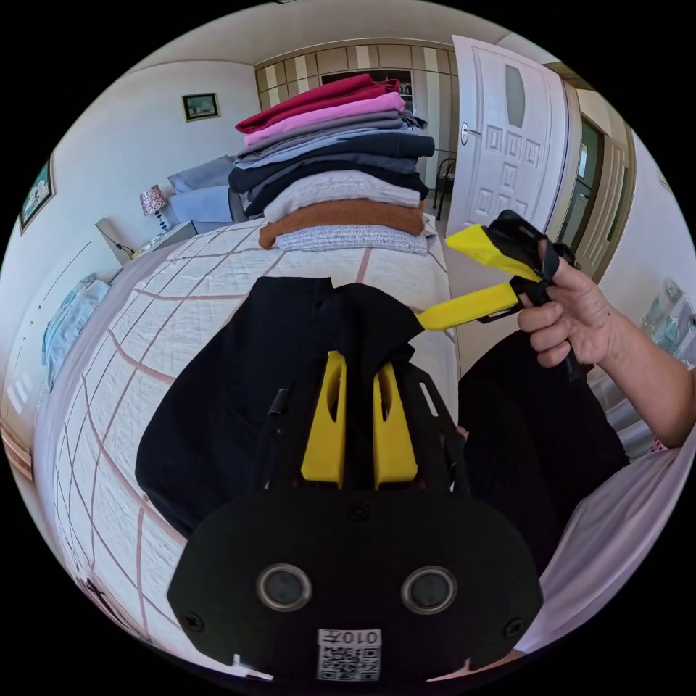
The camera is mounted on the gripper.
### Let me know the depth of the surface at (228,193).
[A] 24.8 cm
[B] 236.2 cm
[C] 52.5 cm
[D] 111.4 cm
[D]

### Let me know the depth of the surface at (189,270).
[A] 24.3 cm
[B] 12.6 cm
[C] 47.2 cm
[C]

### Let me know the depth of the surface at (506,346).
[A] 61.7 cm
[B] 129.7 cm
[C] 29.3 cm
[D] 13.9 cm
[C]

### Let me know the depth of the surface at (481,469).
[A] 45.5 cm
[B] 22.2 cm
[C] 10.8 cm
[B]

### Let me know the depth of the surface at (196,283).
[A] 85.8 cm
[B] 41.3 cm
[B]

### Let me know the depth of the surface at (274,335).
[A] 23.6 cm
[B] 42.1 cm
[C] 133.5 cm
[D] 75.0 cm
[A]

